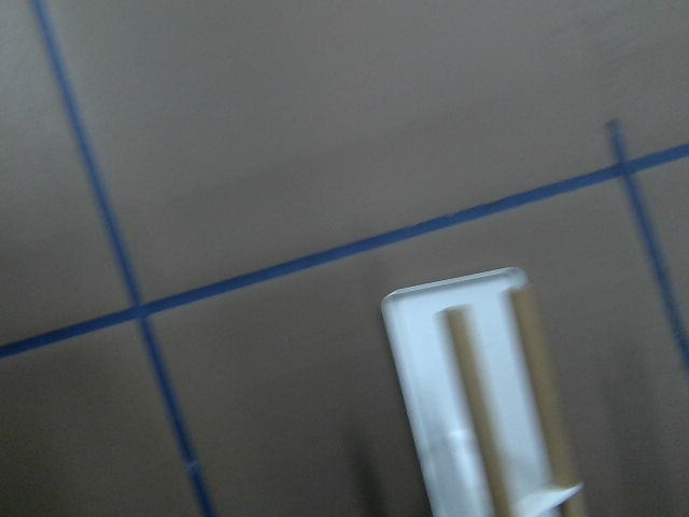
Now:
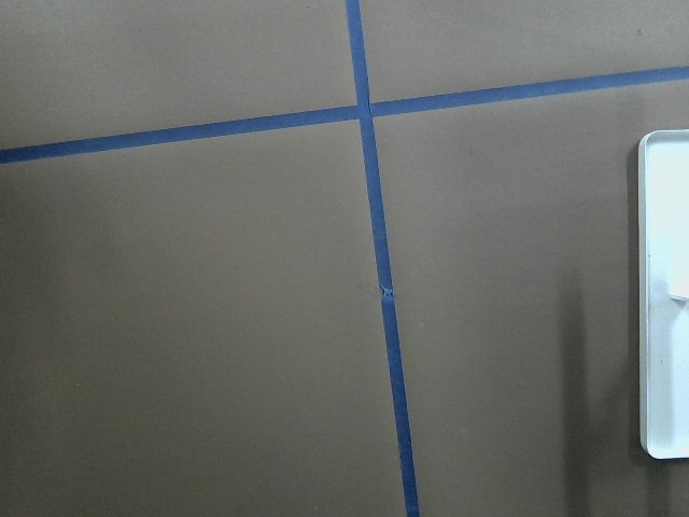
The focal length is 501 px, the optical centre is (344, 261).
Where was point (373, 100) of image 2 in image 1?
[145, 301]
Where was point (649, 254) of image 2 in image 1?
[415, 400]
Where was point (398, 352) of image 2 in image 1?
out of view
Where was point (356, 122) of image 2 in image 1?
[135, 322]
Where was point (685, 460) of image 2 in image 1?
out of view
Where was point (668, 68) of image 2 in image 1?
[400, 229]
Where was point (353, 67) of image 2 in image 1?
[124, 275]
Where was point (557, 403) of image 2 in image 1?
out of view
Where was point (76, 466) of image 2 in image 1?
out of view
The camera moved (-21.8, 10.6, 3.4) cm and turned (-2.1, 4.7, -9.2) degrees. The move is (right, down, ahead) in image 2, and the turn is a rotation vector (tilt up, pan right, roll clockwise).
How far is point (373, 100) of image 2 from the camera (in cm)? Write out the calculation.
Same point in image 1: (145, 301)
Lens distortion: small
With the camera's turn undone = (145, 301) rotated by (2.1, -4.7, 9.2) degrees = (94, 247)
Disparity in x = 94 − 373 = -279 px
Pixels from centre = 94 − 344 = -250 px
Depth = (focal length × move right − pixels from centre × move ahead) / disparity = (501 × (-21.8) − (-250) × 3.4) / (-279) = (-10921.8 − (-850)) / (-279) = -10071.8 / (-279) = 36.1 cm
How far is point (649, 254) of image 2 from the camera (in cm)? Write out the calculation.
Same point in image 1: (415, 400)
Lens distortion: small
With the camera's turn undone = (415, 400) rotated by (2.1, -4.7, 9.2) degrees = (352, 386)
Disparity in x = 352 − 649 = -297 px
Pixels from centre = 352 − 344 = 8 px
Depth = (focal length × move right − pixels from centre × move ahead) / disparity = (501 × (-21.8) − 8 × 3.4) / (-297) = (-10921.8 − 27.2) / (-297) = -10949 / (-297) = 36.9 cm
